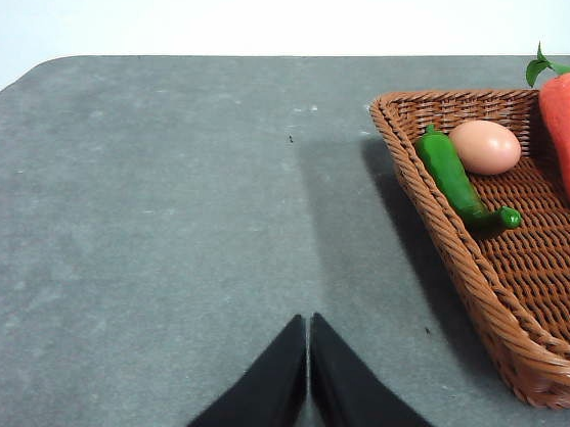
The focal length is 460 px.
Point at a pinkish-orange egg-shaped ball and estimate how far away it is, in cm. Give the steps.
Location: (485, 146)
Endpoints: (474, 120), (501, 173)
Size in pixels = sqrt((501 - 474)^2 + (173 - 120)^2) = 59 px
Actual size ≈ 4.8 cm
Distance from the camera = focal length * actual size / size in pixels = 460 * 4.8 / 59 = 37.4 cm
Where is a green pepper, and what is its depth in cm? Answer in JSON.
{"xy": [454, 177], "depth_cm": 33.5}
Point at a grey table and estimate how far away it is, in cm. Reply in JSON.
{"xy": [159, 226], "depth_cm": 34.1}
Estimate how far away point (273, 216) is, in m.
0.36
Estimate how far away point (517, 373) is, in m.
0.21
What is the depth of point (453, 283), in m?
0.28
